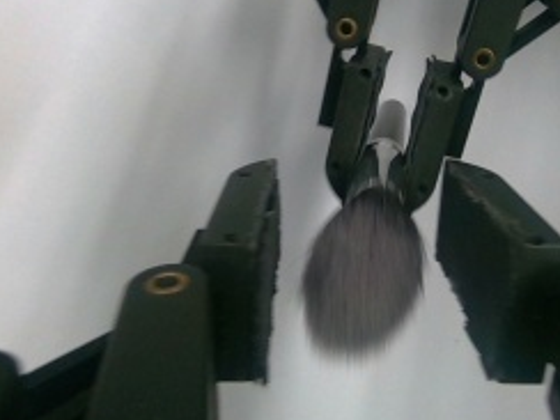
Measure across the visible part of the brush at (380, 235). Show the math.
Physical span: about 2.4 cm
Edges: (336, 213), (422, 256)
Apparent span = sqrt((422 - 336)^2 + (256 - 213)^2) = 96 px
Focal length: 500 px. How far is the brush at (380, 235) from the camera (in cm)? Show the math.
Depth = focal length * physical span / apparent span = 500 * 2.4 / 96 = 12.5 cm
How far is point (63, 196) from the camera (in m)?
0.21
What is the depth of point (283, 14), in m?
0.24
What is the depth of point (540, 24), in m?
0.12
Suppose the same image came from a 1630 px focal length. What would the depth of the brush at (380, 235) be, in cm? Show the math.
Depth = focal length * physical span / apparent span = 1630 * 2.4 / 96 = 40.8 cm
